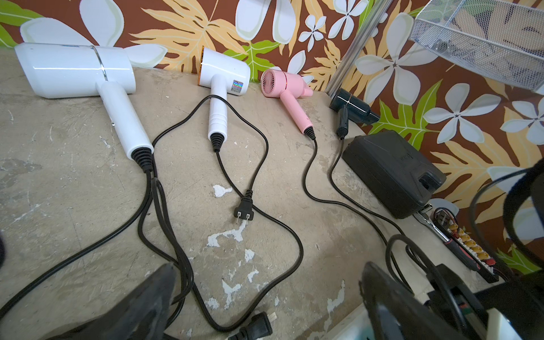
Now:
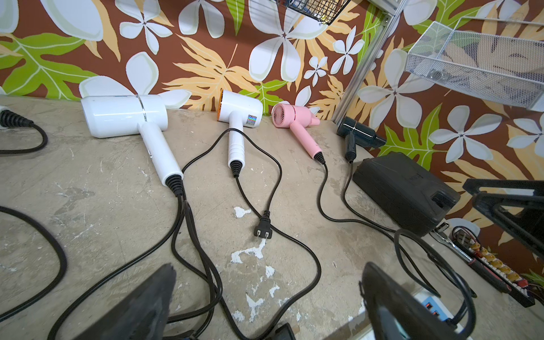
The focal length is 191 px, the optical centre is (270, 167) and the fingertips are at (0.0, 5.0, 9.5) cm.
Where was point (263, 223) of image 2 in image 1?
[245, 204]
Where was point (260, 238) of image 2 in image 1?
[241, 219]
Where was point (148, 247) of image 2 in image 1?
[110, 231]
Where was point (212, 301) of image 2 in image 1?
[184, 289]
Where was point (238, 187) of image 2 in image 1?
[219, 162]
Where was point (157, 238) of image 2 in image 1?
[121, 220]
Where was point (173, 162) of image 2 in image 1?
[141, 132]
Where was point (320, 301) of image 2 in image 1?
[300, 284]
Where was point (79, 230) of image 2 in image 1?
[21, 211]
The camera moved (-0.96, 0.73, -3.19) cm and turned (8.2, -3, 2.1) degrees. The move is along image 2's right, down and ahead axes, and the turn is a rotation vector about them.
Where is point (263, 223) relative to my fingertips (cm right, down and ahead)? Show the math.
Same point in image 1: (245, 204)
Lens distortion: small, but non-square pixels can throw off triangulation
Estimated depth ≈ 29.7 cm
Right of the camera ≈ -1.0 cm
Down from the camera ≈ 8.2 cm
Offset = (right, down, depth) - fingertips = (-1.0, 8.2, 29.7) - (0.0, 5.0, 9.5) = (-1.0, 3.2, 20.2) cm
Would closing now pinch that exact spot? no
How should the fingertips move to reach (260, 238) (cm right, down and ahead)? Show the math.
Same point in image 1: (241, 219)
Lens distortion: small, but non-square pixels can throw off triangulation
Estimated depth ≈ 29.5 cm
Right of the camera ≈ -1.4 cm
Down from the camera ≈ 10.3 cm
Offset = (right, down, depth) - fingertips = (-1.4, 10.3, 29.5) - (0.0, 5.0, 9.5) = (-1.4, 5.3, 20.0) cm
Would closing now pinch that exact spot? no
